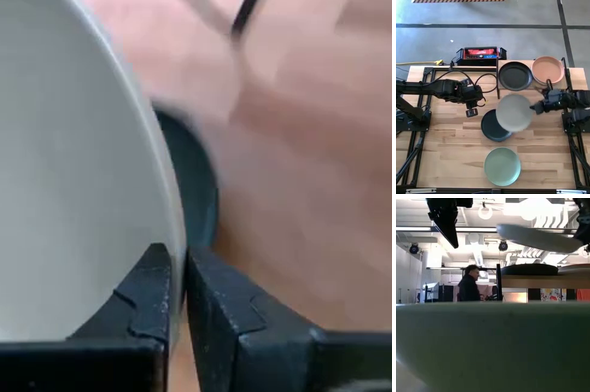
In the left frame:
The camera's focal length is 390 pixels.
> Let me know whether the surface at (x=222, y=303) is farther from the camera than 1.4 inches. (Y/N)
Y
> Work out how far the surface at (x=274, y=0) is from the camera's viewpoint. Give it in inches. Just the number.
12.8
> From where the camera sits, does the surface at (x=356, y=1) lie nearer than the surface at (x=143, y=33)? (Y/N)
Y
> How far does the camera sit from the surface at (x=214, y=219)? Give it in inches. Just the number.
11.8
